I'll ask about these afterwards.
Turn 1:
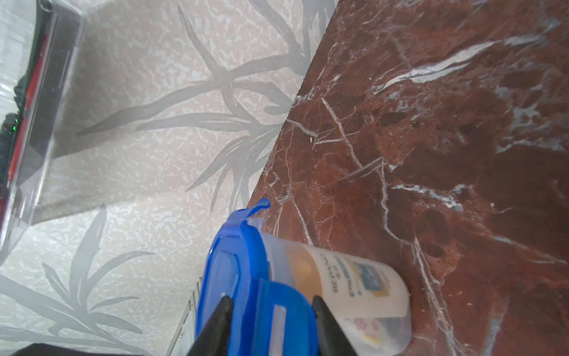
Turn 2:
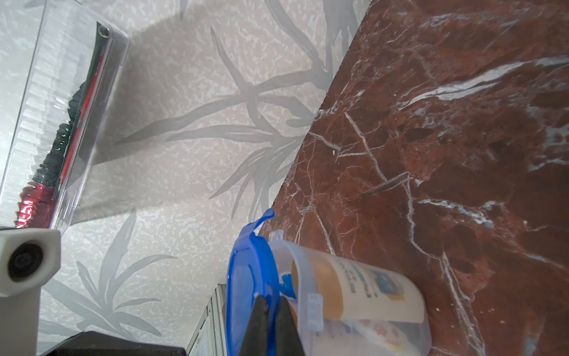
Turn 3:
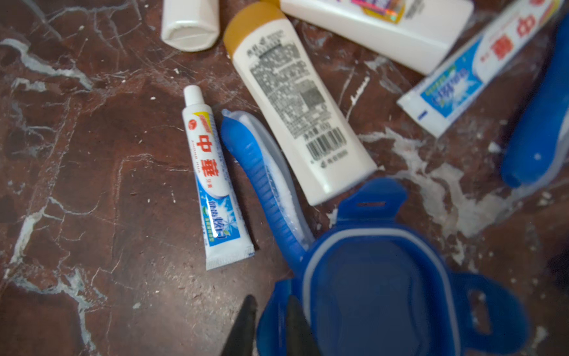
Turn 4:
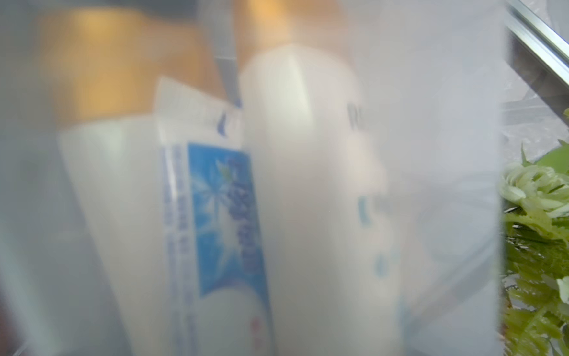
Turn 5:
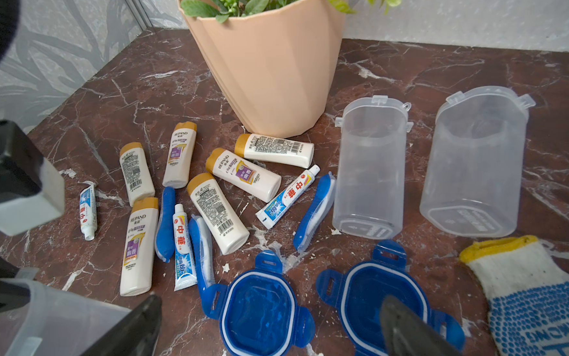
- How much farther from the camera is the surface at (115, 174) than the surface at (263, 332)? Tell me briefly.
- I'd say 0.140 m.
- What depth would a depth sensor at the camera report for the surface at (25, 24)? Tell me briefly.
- The camera is 0.464 m from the surface at (25, 24).
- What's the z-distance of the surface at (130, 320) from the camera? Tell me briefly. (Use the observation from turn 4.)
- 0.070 m, roughly.
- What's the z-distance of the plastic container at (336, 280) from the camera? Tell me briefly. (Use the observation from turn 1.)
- It's roughly 0.135 m from the lens.
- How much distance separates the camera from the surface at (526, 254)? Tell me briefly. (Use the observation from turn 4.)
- 0.238 m.
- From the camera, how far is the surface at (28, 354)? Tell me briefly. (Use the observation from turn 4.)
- That's 0.152 m.
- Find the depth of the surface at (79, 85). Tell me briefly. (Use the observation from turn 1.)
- The surface at (79, 85) sits about 0.315 m away.
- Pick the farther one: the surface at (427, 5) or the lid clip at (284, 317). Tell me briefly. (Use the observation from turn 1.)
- Farther: the surface at (427, 5)
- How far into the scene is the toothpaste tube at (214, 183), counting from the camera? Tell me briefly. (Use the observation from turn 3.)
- Roughly 0.127 m.
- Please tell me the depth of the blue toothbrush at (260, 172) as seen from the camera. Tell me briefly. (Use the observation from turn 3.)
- Around 0.127 m.
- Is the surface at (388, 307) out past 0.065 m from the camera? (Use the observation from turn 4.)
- yes
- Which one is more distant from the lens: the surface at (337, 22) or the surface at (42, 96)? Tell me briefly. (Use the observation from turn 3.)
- I think the surface at (42, 96).
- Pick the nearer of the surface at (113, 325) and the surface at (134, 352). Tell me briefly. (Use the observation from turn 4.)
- The nearer one is the surface at (134, 352).
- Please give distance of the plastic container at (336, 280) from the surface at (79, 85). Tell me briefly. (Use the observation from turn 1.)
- It's about 0.436 m.
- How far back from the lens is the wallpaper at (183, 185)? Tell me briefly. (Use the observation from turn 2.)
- I'd estimate 0.445 m.
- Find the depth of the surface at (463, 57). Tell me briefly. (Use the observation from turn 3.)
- Approximately 0.130 m.
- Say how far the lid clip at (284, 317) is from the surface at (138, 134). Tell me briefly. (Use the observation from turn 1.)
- 0.414 m
